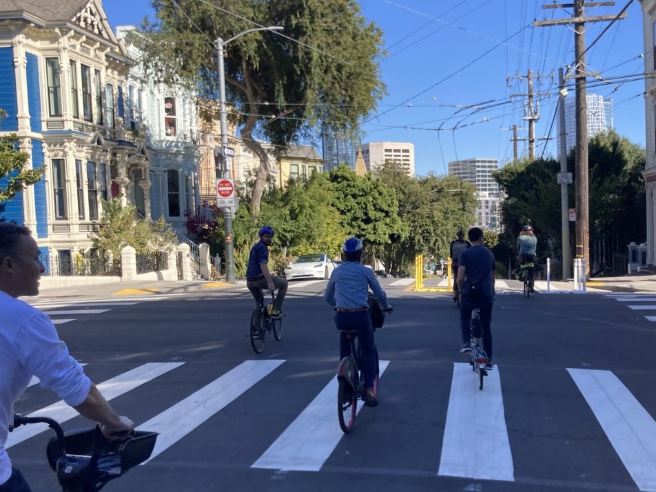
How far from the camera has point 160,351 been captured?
37.9ft

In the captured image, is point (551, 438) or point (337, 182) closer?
point (551, 438)

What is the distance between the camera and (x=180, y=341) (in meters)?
12.2

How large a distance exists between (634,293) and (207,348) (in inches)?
468

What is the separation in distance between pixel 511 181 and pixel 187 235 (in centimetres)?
1730

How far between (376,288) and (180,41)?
24449mm

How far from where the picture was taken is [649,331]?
12014 millimetres

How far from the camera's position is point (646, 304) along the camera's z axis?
49.5ft

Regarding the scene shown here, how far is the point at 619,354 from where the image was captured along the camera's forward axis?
10374mm

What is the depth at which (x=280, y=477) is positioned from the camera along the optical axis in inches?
223

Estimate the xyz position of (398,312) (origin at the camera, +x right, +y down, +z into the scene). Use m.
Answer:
(1.46, 1.37, 14.72)

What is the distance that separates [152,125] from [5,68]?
32.9 ft

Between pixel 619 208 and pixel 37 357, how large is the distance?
31707mm

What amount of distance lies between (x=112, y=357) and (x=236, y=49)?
2194cm

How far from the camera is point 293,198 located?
33.1 meters

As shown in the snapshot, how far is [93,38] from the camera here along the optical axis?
28.7 m

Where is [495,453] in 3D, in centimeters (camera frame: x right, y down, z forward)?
(145, 179, 611)

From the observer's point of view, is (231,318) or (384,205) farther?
(384,205)

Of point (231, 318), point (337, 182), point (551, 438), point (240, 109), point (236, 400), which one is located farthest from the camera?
point (337, 182)

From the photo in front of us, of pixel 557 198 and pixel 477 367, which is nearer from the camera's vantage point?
pixel 477 367

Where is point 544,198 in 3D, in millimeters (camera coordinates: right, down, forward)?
(9735, -2160, 31777)

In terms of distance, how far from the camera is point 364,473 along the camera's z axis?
5730 millimetres

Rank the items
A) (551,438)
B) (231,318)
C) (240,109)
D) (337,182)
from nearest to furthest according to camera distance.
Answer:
(551,438) < (231,318) < (240,109) < (337,182)
